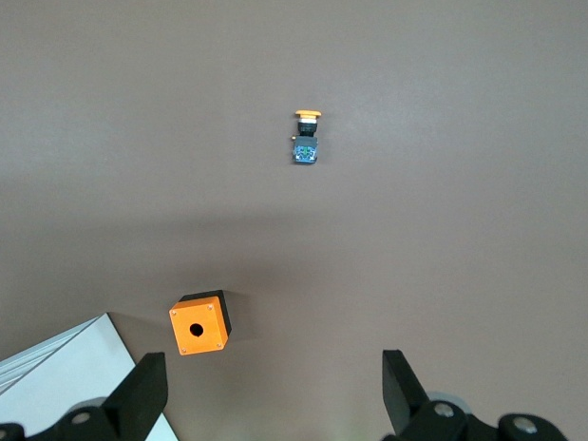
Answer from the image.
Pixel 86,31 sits 564 millimetres from the camera.
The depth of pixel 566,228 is 579 millimetres.
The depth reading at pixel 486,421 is 644 millimetres.
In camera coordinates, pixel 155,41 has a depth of 561 millimetres.
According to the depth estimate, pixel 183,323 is 570 millimetres from the camera.
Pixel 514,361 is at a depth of 622 millimetres.
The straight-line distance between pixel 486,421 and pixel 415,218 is 397 millimetres.
